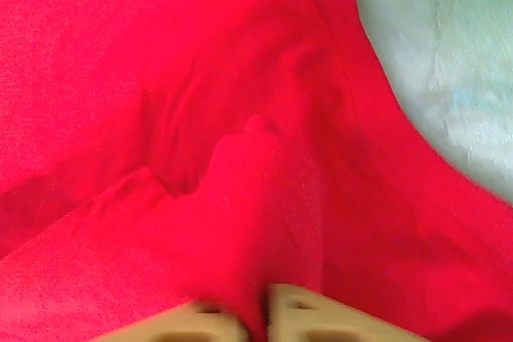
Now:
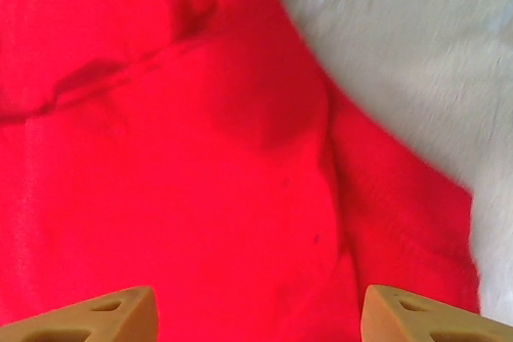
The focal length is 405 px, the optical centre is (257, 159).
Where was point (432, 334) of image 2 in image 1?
on the gripper
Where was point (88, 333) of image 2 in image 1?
on the gripper
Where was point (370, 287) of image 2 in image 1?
on the gripper
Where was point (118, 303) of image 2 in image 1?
on the gripper
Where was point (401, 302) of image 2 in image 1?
on the gripper
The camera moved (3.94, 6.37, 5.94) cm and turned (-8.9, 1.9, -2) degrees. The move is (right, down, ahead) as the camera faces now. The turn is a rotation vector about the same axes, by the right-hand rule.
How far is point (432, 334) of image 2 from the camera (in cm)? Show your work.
Match in image 1: it moves with the camera, so can't triangulate
Depth by eye ≈ 7.0 cm
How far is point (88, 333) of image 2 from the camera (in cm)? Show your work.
Match in image 1: it moves with the camera, so can't triangulate
Depth by eye ≈ 7.0 cm
